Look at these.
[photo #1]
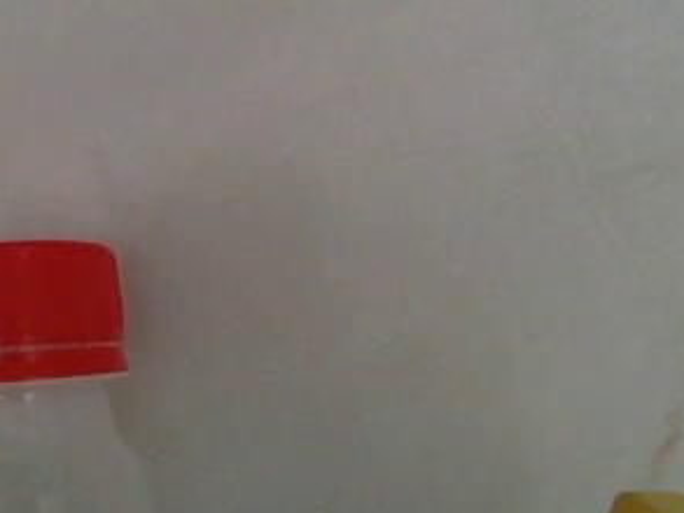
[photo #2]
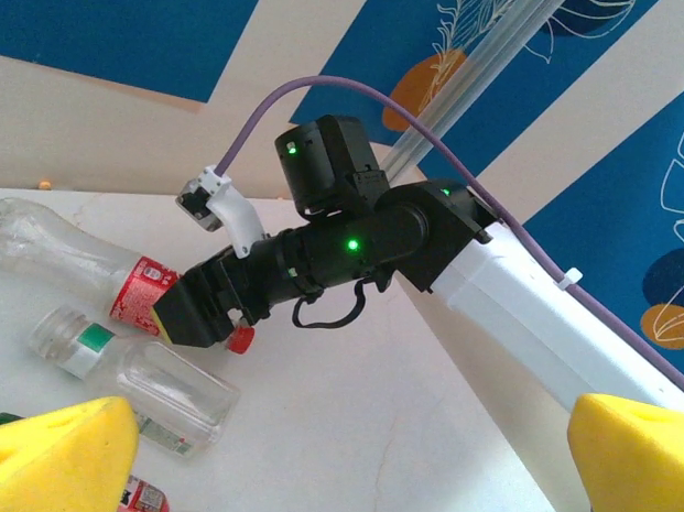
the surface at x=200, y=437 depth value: 330mm
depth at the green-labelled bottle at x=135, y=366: 326mm
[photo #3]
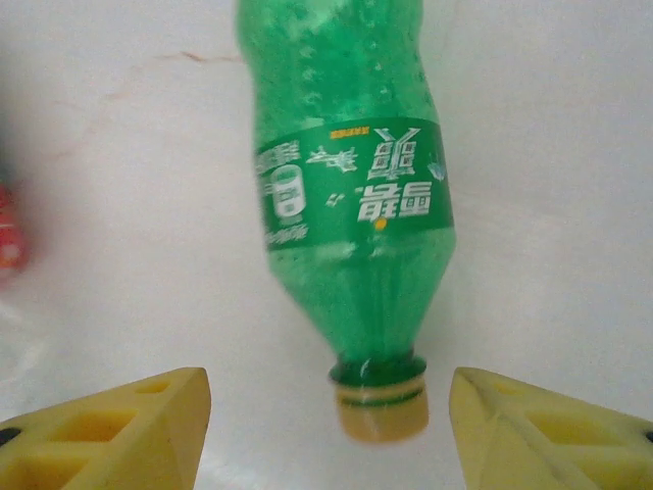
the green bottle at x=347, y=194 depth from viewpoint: 103mm
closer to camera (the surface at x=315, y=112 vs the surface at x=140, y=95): the surface at x=315, y=112
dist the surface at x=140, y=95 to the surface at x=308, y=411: 156mm
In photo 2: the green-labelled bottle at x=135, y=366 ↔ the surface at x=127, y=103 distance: 275mm
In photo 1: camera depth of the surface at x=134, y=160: 135mm
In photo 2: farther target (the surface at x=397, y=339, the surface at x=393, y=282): the surface at x=393, y=282
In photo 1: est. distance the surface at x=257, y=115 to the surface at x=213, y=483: 55mm
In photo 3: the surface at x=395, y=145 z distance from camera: 103mm
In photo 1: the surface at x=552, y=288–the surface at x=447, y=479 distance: 32mm
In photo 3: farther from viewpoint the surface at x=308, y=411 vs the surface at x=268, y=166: the surface at x=308, y=411
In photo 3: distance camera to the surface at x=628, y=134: 151mm
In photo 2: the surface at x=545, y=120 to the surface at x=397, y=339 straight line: 399mm
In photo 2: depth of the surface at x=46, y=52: 367mm
